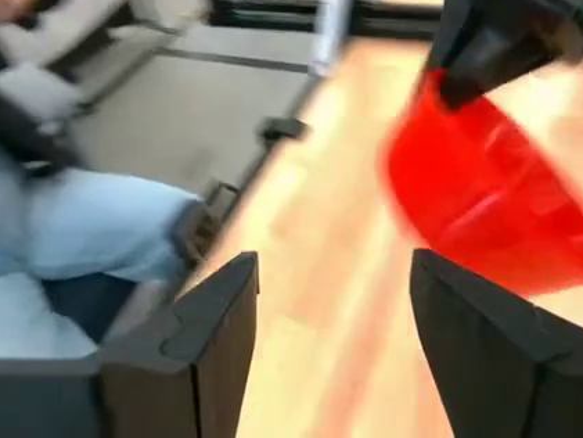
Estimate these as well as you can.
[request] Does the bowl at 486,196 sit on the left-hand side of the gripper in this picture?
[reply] no
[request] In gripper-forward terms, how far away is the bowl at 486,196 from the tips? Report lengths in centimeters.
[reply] ~7.6 cm
